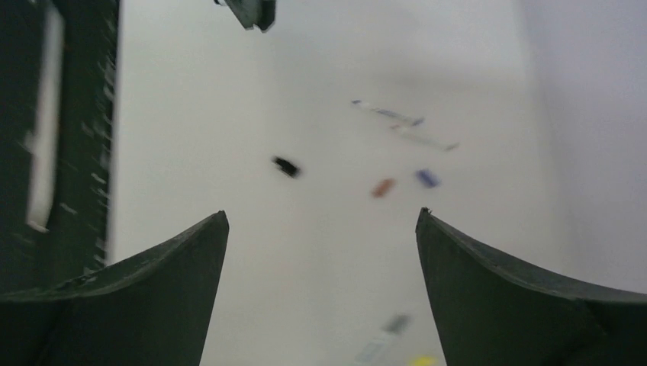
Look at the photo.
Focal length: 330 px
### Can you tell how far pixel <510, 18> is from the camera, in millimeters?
Somewhere near 601 mm.

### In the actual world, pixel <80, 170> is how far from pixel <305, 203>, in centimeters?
24.3 cm

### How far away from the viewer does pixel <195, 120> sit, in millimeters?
It's about 387 mm away.

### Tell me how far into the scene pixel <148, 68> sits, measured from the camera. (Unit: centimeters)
Maybe 38.3 cm.

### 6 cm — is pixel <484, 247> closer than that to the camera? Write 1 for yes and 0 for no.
0

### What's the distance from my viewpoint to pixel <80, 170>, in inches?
13.3 in or so.

